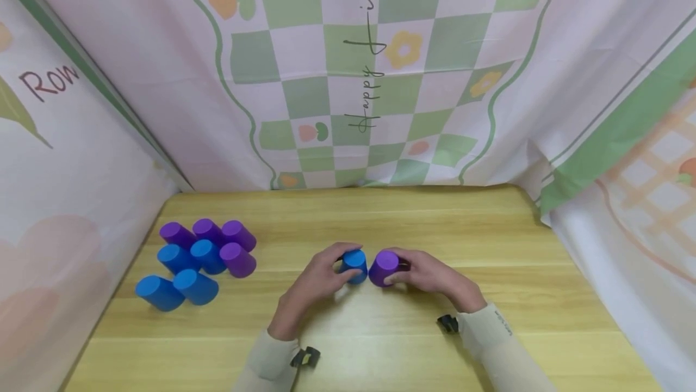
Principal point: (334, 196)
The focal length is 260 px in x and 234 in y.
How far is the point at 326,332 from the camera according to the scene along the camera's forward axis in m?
0.495

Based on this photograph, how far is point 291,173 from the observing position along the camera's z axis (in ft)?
2.272

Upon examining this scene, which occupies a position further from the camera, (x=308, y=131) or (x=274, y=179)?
(x=274, y=179)

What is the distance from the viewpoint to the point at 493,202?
0.693m

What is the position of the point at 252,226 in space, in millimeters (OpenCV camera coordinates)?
(-213, 87, 674)

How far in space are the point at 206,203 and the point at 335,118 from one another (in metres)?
0.456

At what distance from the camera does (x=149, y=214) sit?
66.8cm

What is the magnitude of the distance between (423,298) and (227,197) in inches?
23.32

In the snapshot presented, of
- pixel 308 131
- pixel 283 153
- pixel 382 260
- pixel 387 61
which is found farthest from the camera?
pixel 283 153

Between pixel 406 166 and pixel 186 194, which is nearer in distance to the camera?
pixel 406 166

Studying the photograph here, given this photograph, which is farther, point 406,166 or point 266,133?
point 406,166

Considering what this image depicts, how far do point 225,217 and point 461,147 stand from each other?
620mm

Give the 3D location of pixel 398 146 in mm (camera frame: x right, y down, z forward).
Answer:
(150, -131, 616)

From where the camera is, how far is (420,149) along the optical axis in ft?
2.086

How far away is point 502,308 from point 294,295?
417 millimetres

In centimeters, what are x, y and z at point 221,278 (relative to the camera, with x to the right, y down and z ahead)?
(-25.6, 20.7, 58.4)

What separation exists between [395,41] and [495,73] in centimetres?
20.7

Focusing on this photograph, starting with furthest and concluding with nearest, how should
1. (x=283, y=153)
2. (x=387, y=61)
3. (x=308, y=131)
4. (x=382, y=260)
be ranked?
(x=283, y=153) > (x=308, y=131) > (x=382, y=260) > (x=387, y=61)

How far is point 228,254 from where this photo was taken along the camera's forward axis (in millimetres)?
526

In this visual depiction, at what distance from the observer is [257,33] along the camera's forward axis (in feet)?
1.318

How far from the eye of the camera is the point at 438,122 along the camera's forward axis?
22.06 inches

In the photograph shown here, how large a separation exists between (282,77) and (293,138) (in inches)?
5.92

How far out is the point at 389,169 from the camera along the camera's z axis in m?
0.694
